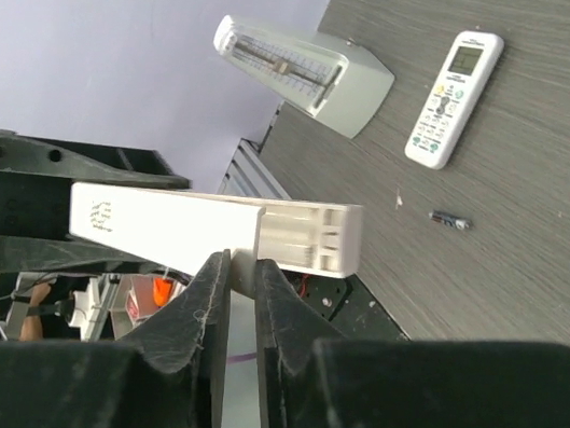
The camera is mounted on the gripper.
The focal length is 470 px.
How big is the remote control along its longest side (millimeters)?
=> 131 mm
